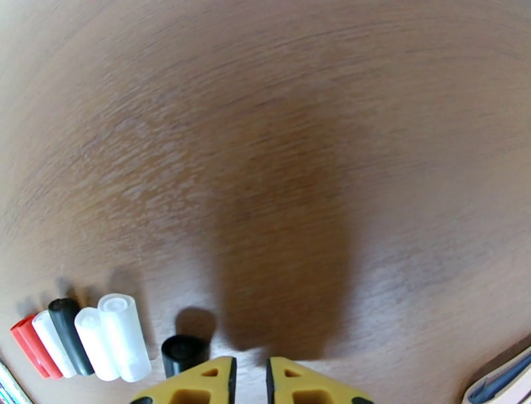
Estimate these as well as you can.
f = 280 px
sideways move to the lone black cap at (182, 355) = left 1.2in
